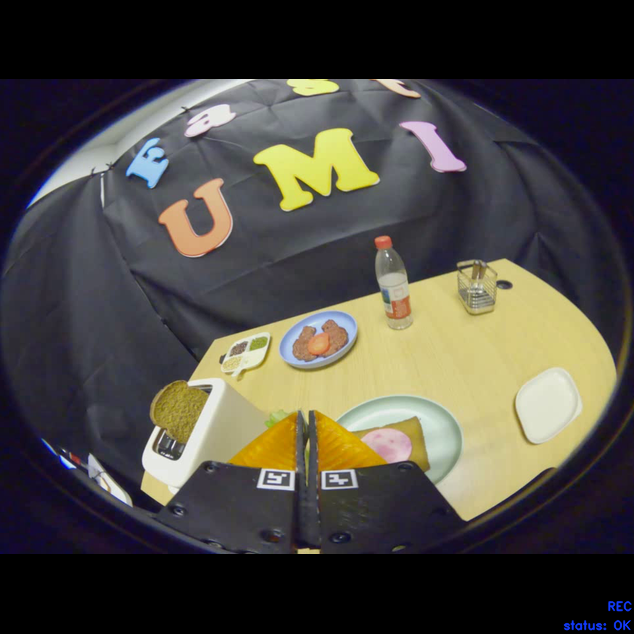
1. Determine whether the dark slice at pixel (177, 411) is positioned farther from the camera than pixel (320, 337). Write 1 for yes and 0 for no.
0
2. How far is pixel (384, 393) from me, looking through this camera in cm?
34.4 cm from the camera.
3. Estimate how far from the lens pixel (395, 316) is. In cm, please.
Its depth is about 46.1 cm.
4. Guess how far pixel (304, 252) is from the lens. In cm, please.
Roughly 72.8 cm from the viewpoint.
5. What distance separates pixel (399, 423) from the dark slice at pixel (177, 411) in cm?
Estimated: 30.5 cm.
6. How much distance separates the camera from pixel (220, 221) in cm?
66.5 cm.
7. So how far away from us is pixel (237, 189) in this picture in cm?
Depth: 60.2 cm.
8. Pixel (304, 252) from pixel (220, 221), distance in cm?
Somewhere around 35.8 cm.
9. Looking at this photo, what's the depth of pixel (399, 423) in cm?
Its depth is about 25.1 cm.
